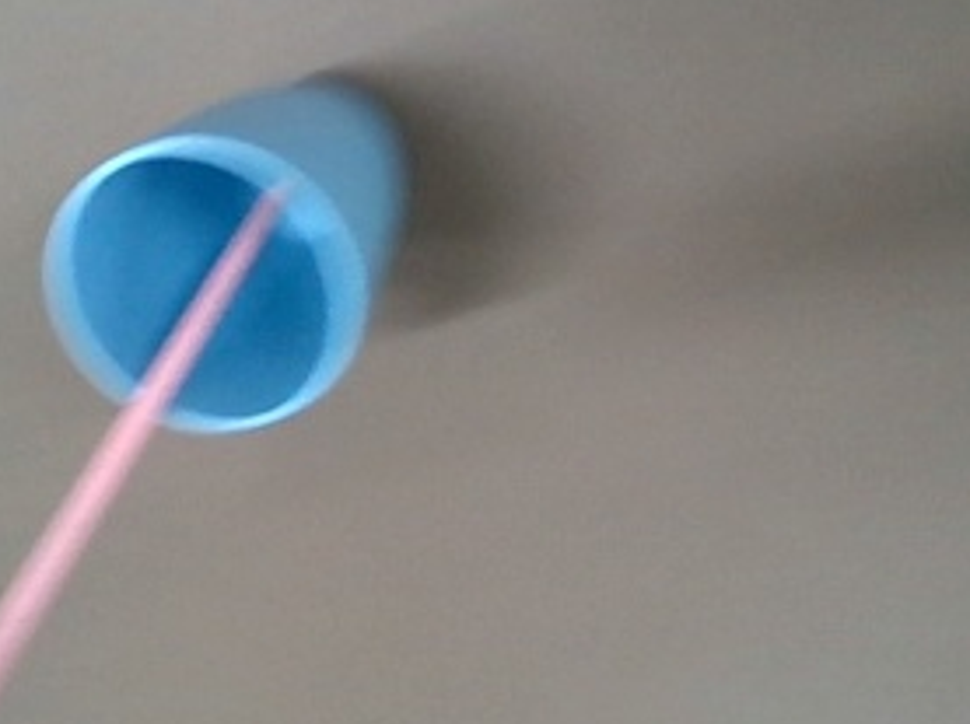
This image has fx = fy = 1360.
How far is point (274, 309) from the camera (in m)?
0.40
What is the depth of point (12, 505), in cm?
51.0
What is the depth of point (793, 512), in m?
0.44
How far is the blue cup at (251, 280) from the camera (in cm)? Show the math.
True size ~ 7.6 cm
Edge pixels: (174, 126), (310, 399)
Apparent size = sqrt((310 - 174)**2 + (399 - 126)**2) = 305 px
Distance = focal length * true size / apparent size = 1360 * 7.6 / 305 = 33.9 cm
